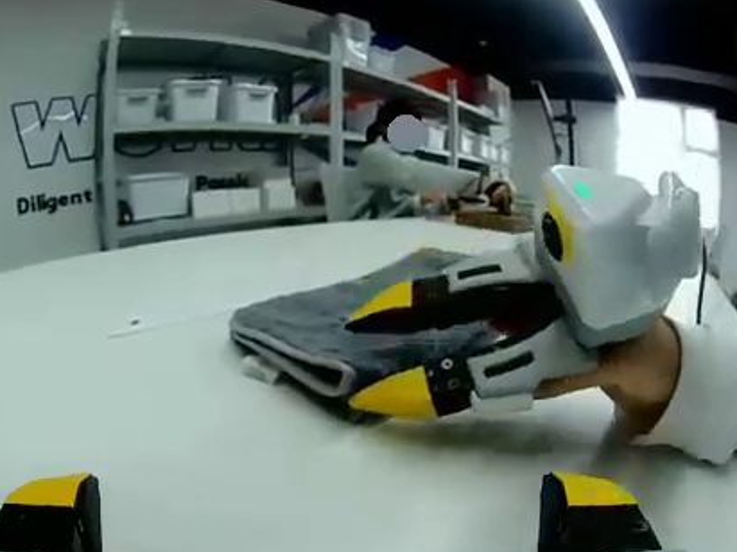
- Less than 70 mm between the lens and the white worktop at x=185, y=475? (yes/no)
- No
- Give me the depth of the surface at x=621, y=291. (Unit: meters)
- 0.132 m
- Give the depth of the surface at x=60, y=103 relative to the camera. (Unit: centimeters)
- 164.1 cm
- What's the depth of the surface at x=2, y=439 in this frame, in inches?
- 5.2 in
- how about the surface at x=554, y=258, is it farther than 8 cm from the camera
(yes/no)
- Yes
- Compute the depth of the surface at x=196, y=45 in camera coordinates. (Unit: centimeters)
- 183.6 cm
